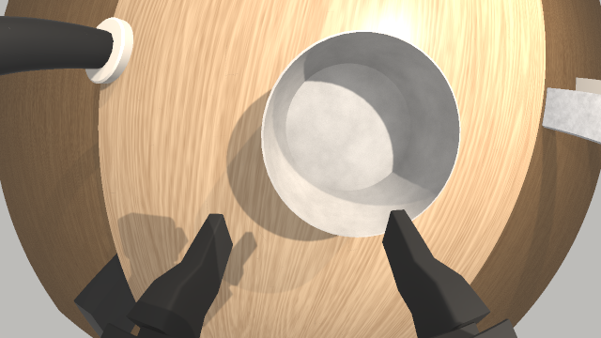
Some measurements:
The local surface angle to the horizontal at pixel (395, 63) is 79°.
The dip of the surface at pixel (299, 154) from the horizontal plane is 1°.
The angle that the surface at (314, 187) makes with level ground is 73°.
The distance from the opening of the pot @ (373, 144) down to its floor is 72 mm.
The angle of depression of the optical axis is 73°.
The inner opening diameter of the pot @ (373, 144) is 160 mm.
